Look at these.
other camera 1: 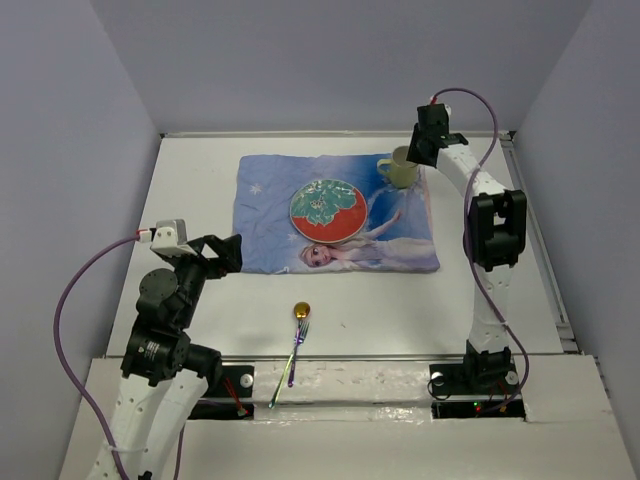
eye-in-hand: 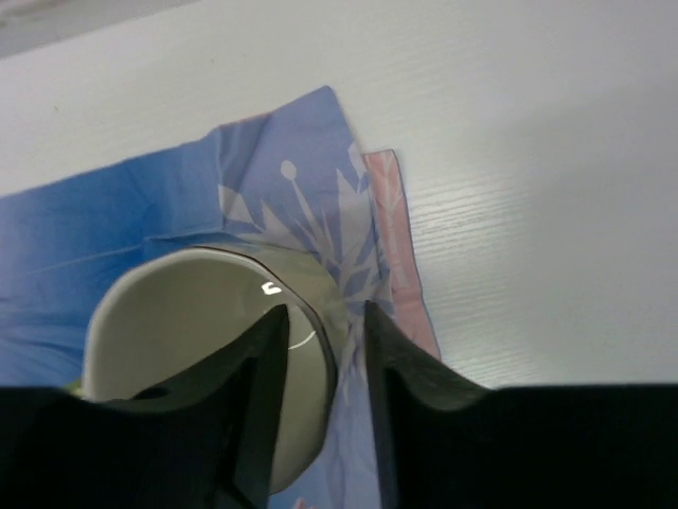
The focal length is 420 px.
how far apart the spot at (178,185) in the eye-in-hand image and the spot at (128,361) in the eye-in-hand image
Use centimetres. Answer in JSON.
{"answer_cm": 11.8}

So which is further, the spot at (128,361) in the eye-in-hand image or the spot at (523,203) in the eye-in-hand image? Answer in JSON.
{"answer": "spot at (523,203) in the eye-in-hand image"}

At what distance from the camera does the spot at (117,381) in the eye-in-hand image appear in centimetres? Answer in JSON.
{"answer_cm": 13.3}

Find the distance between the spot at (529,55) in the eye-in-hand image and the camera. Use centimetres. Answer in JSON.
{"answer_cm": 22.2}

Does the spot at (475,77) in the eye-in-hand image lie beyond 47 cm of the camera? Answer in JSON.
{"answer": false}

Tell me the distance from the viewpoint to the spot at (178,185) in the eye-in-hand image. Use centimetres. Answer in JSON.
{"answer_cm": 22.6}

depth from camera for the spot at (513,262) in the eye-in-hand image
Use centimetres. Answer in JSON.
{"answer_cm": 22.9}

